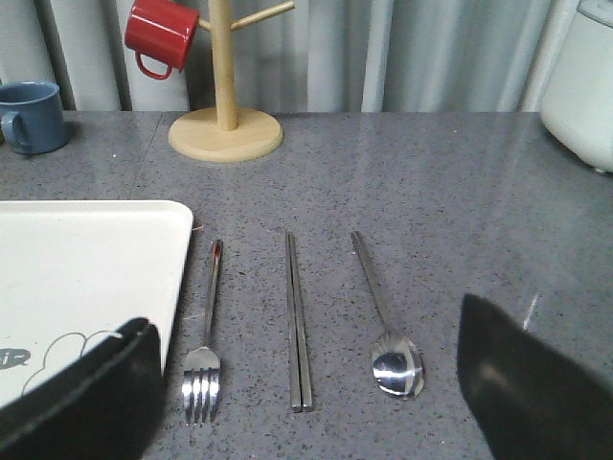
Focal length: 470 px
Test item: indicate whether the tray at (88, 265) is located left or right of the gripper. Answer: Left.
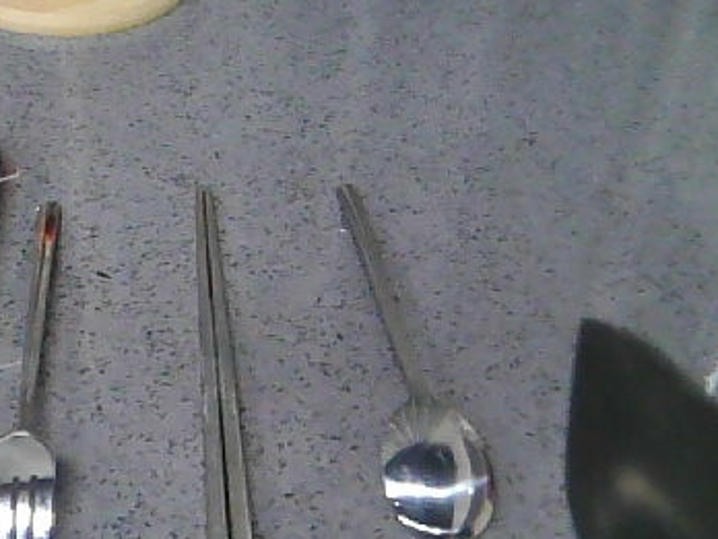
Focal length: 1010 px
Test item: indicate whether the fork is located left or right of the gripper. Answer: Left.
